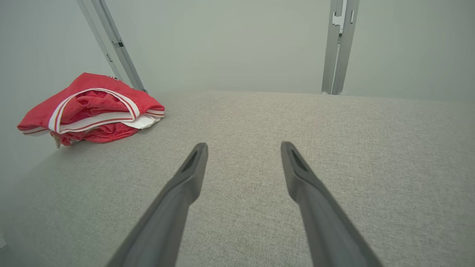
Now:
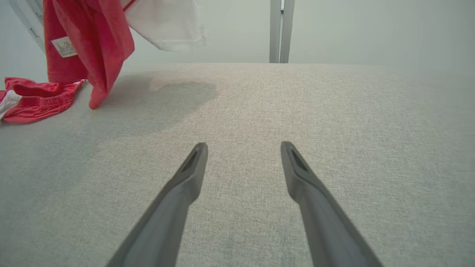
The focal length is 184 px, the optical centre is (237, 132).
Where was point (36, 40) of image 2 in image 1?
[110, 63]
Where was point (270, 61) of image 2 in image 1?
[321, 90]
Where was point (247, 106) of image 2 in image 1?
[315, 147]
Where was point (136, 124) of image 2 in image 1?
hidden
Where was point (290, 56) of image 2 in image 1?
[345, 86]
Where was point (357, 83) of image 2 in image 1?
[441, 127]
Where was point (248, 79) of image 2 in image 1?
[311, 115]
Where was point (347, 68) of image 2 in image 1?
[425, 106]
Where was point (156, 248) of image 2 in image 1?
on the gripper
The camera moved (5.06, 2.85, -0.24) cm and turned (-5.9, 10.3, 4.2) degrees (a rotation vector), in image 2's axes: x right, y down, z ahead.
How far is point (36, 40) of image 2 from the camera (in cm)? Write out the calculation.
Same point in image 1: (110, 63)
Lens distortion: too large to triangulate
Estimated depth ≈ 71.5 cm
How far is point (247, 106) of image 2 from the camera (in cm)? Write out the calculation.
Same point in image 1: (315, 147)
Lens distortion: small
Corrected for the turn = (315, 147) rotated by (5.9, -10.3, -4.2) degrees = (278, 123)
Parallax in x = 278 - 247 = 31 px
Pixels from centre = 278 - 237 = 41 px
Depth = (focal length · move right - pixels from centre · move ahead) / parallax = (184 · 5.06 - 41 · (-0.24)) / 31 = (931.04 - (-9.84)) / 31 = 940.88 / 31 = 30.4 cm
